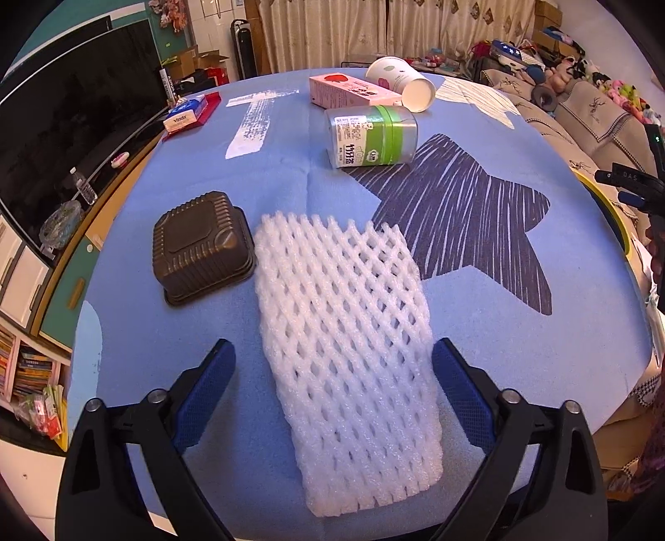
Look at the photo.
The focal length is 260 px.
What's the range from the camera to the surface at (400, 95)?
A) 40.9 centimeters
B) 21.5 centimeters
B
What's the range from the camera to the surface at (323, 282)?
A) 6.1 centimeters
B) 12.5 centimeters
B
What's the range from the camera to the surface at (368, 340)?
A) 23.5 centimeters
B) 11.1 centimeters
B
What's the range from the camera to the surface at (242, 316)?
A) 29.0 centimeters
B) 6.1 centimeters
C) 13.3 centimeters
C
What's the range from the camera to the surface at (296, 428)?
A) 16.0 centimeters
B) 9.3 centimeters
B
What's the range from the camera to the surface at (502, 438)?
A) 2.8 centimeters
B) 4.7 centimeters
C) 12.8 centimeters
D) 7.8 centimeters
B
